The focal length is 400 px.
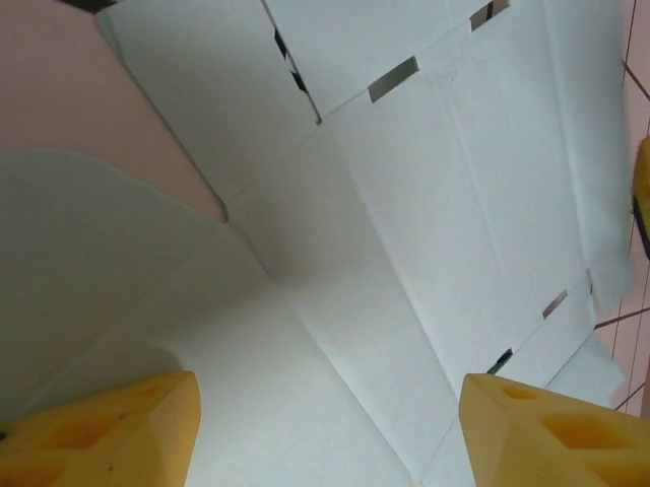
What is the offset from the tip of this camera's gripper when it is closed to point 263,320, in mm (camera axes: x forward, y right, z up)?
(15, -18, 14)

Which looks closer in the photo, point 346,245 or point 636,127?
point 346,245

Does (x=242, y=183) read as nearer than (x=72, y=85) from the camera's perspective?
No

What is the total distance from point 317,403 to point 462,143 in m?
0.11

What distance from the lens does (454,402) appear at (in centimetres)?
18.4

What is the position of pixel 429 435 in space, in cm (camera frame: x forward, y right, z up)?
(17.3, 4.6, -8.2)

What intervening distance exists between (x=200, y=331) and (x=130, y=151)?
0.04 metres

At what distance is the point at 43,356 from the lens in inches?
3.02

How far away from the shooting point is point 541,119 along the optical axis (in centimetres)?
20.2

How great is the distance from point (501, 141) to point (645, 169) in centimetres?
9.3

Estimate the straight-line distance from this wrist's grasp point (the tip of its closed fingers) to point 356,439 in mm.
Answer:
59

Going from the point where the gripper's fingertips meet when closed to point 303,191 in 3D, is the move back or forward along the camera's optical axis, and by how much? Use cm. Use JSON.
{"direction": "forward", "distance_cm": 1.8}

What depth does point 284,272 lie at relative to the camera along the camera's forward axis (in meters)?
0.11

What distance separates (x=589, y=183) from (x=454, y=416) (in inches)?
7.13

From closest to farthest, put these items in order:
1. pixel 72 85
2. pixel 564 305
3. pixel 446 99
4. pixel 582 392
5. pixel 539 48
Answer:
pixel 72 85, pixel 446 99, pixel 539 48, pixel 564 305, pixel 582 392

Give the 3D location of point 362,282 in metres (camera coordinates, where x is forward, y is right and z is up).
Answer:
(0.132, 0.013, -0.012)

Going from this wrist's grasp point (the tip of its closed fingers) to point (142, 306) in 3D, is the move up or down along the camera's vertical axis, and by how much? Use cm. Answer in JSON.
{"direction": "up", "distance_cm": 2.1}

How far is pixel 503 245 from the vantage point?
194mm

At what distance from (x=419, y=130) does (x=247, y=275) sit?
8.1 centimetres

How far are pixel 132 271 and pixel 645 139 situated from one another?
0.810ft

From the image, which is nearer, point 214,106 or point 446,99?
point 214,106

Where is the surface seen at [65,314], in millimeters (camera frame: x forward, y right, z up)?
(78, -51, -13)

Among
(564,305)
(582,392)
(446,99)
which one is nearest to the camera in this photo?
(446,99)

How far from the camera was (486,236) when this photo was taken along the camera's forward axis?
18.2 cm

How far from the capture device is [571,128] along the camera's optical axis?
0.23 meters

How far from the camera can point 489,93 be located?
0.545 feet

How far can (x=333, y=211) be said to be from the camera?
120mm
